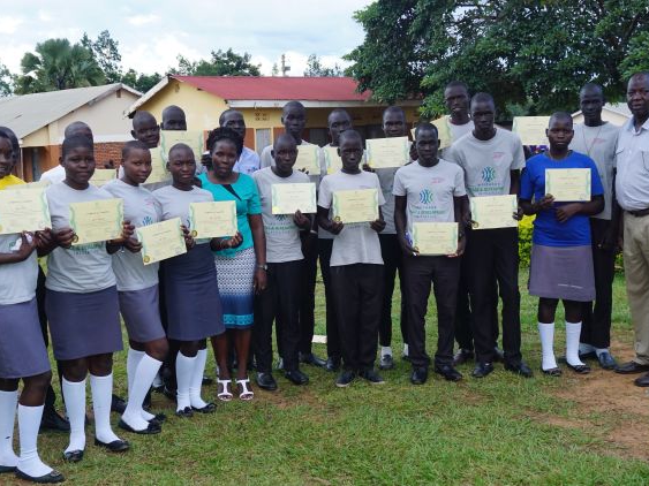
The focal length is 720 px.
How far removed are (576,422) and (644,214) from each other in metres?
1.74

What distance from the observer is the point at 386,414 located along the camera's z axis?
5019 mm

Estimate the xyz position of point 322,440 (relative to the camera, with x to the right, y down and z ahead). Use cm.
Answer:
(-2, 125, 458)

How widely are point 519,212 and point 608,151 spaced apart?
1.01 m

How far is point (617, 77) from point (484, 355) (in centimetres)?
1174

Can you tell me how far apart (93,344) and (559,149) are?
12.3ft

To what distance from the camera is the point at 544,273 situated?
5781mm

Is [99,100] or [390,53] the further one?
[99,100]

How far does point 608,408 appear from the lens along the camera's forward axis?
508 cm

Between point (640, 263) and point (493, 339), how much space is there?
1271 millimetres

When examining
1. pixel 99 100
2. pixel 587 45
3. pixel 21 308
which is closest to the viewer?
pixel 21 308

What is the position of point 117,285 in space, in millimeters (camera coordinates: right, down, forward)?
(-1339, 271, 4623)

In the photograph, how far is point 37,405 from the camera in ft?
13.3

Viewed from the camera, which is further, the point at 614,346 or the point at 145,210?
the point at 614,346

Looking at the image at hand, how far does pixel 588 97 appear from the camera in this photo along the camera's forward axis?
19.3 feet

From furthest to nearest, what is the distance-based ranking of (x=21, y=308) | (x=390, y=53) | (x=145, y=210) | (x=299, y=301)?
(x=390, y=53), (x=299, y=301), (x=145, y=210), (x=21, y=308)

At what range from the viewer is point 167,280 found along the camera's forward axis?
16.2 feet

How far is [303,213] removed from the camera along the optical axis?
5525 millimetres

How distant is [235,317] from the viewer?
212 inches

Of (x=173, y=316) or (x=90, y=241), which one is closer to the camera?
(x=90, y=241)

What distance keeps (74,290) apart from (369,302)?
7.47 ft

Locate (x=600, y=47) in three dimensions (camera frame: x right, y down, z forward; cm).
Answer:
(575, -408, 1533)

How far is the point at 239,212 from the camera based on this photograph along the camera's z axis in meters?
5.24
